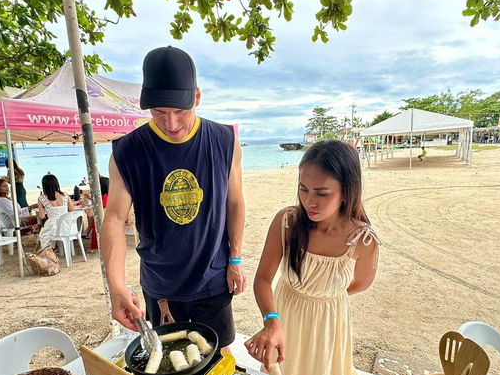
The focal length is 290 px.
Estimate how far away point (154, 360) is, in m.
1.10
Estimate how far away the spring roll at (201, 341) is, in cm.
121.4
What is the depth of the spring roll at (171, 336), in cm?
126.3
